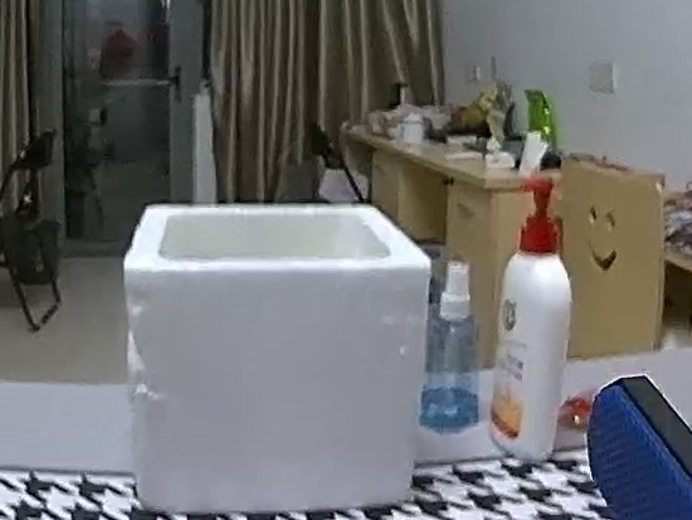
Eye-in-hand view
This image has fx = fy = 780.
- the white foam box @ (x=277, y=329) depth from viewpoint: 42.5 centimetres.
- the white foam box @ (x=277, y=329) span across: 16.9 centimetres.
